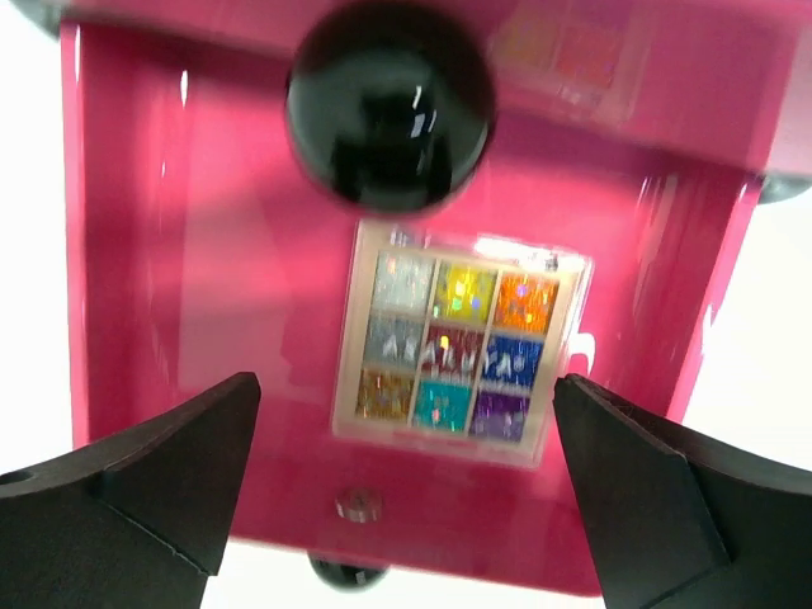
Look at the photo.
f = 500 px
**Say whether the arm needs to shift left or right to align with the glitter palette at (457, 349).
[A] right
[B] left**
[A]

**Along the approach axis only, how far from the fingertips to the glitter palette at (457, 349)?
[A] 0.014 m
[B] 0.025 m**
[A]

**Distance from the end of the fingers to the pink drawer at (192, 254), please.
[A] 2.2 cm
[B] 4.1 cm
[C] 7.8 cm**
[C]

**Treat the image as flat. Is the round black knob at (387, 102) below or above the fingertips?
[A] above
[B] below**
[A]

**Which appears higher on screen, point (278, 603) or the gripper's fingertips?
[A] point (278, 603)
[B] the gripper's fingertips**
[B]

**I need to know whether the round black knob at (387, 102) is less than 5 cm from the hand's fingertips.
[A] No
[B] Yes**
[A]

